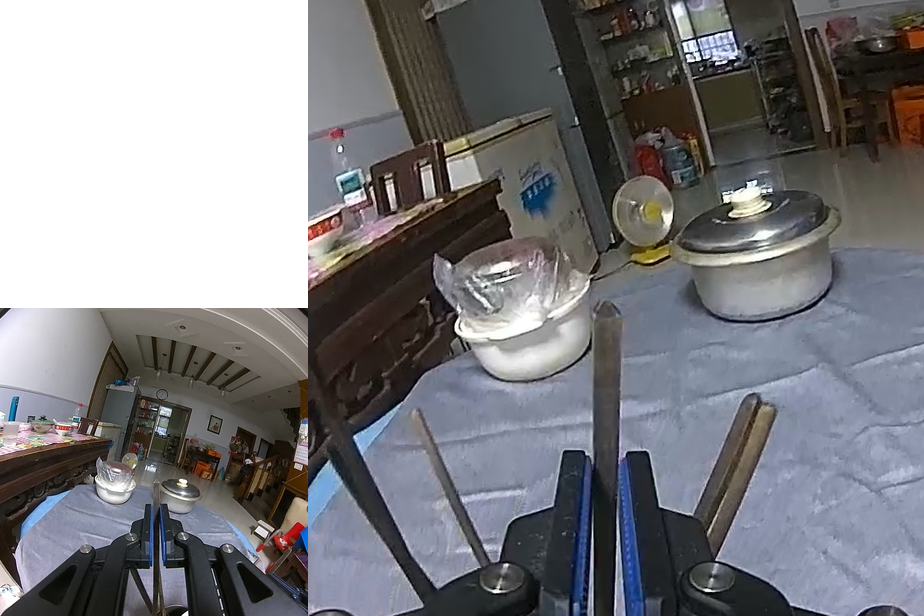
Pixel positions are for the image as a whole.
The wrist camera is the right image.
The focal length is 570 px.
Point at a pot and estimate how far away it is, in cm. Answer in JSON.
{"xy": [757, 257], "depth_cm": 61.7}
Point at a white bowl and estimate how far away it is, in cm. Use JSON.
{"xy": [529, 336], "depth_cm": 66.9}
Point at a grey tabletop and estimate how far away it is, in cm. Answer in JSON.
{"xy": [910, 423], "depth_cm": 42.3}
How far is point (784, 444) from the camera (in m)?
0.461
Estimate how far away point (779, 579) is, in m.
0.335
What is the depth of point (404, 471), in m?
0.586
